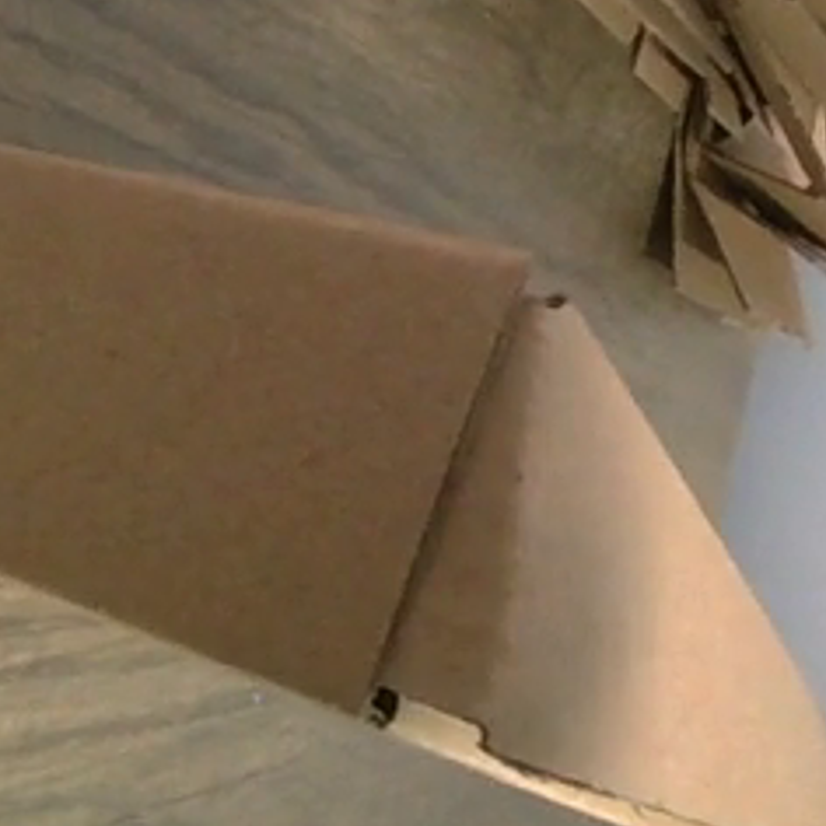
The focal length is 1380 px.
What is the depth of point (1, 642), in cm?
25.0
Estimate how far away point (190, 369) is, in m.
0.10
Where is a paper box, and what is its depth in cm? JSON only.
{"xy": [302, 442], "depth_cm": 9.4}
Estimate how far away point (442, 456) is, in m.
0.09
